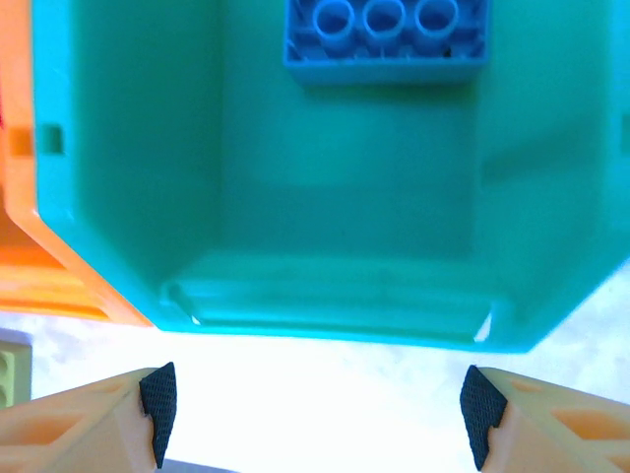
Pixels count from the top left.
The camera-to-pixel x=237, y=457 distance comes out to 16.8 cm.
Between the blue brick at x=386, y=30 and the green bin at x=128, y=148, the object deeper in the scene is the blue brick.
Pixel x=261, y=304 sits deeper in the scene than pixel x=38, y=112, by 3.3 cm.
